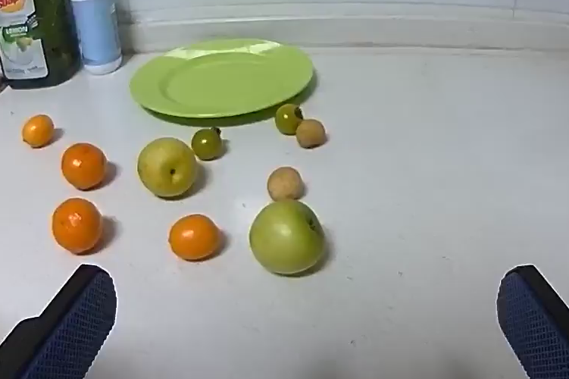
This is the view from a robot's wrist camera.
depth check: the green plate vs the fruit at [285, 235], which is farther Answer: the green plate
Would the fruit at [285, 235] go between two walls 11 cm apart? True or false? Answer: true
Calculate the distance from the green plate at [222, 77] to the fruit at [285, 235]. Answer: 33.3 cm
